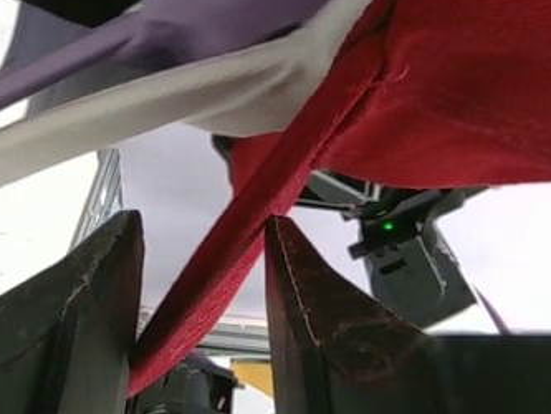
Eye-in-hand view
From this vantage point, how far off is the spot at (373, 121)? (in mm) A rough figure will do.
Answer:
The distance between the lens and the spot at (373, 121) is 138 mm.
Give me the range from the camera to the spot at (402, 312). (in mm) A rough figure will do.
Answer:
The camera is separated from the spot at (402, 312) by 423 mm.
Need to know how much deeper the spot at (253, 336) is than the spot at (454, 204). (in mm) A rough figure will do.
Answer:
In this image, the spot at (253, 336) is behind the spot at (454, 204) by roughly 458 mm.
